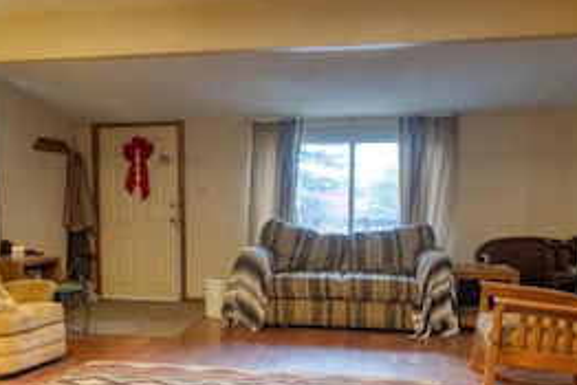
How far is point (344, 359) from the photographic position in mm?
4629

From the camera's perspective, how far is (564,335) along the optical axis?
354 cm

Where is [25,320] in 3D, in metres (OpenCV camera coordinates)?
(-1.64, 0.79, 3.90)

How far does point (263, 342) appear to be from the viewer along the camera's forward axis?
514 centimetres

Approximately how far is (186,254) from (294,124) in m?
1.76

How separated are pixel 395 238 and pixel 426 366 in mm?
1908

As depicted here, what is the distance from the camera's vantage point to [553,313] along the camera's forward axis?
3507mm

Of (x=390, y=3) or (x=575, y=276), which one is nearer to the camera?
(x=390, y=3)

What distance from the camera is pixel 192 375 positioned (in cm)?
402

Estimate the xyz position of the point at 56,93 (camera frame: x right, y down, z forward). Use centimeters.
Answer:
(-216, -91, 606)

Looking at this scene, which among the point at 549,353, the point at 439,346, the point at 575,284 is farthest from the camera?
the point at 575,284

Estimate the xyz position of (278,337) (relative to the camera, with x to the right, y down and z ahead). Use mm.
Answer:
(-94, 1178, 5322)

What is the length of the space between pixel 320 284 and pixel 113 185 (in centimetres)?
275

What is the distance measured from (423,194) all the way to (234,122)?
2.05m

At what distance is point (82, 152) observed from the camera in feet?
23.3

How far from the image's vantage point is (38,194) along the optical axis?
6.21 meters

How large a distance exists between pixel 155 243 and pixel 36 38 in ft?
10.8

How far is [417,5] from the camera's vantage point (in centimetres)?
398

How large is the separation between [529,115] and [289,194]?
93.2 inches

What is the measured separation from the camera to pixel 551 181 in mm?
6896

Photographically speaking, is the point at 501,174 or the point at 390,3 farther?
the point at 501,174

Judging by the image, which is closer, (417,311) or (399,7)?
(399,7)

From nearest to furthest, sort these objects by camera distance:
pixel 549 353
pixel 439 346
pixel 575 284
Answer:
pixel 549 353
pixel 439 346
pixel 575 284
